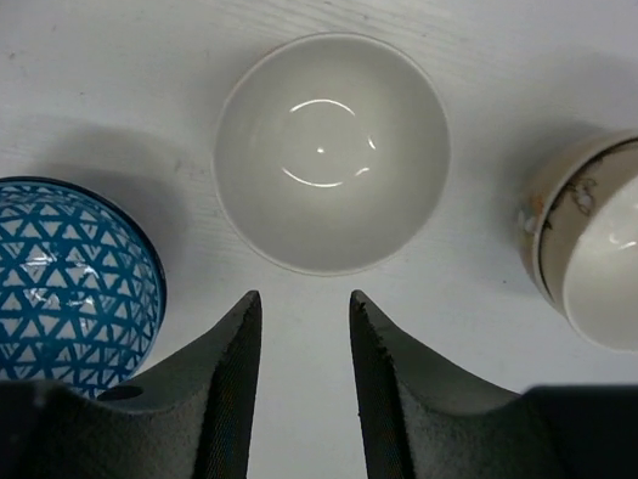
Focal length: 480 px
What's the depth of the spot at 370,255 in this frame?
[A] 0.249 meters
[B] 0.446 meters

A

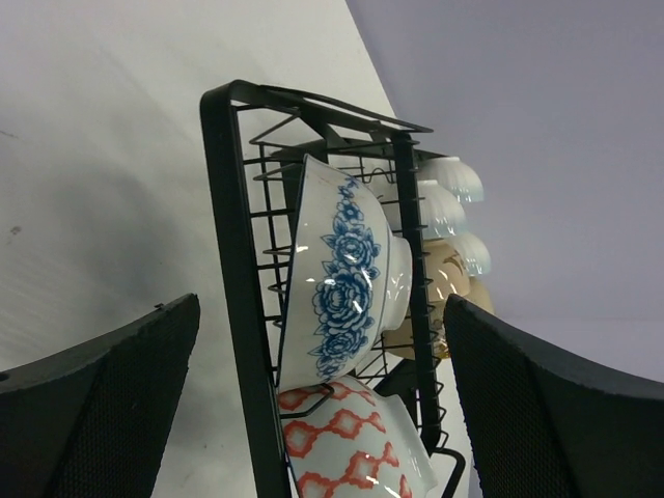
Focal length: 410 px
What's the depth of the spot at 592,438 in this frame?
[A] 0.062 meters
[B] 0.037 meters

A

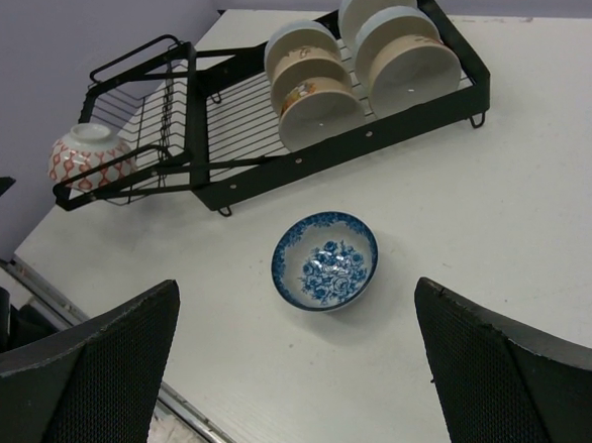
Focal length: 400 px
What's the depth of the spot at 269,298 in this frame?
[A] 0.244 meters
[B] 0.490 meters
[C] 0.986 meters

B

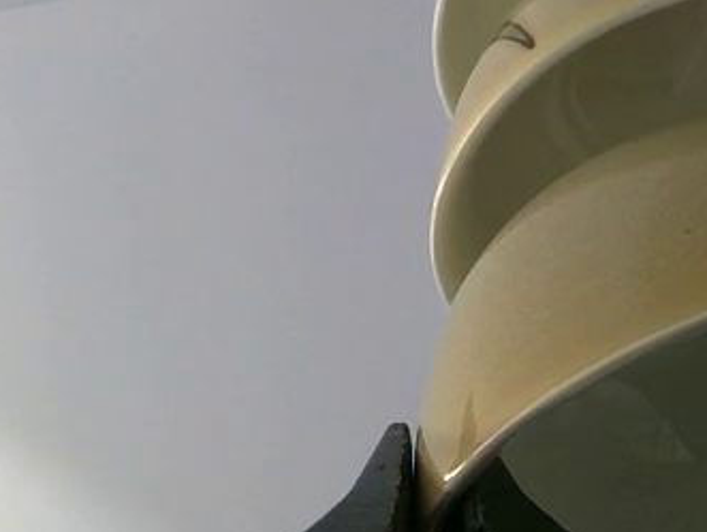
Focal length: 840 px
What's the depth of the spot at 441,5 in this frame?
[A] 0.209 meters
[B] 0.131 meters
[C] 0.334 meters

A

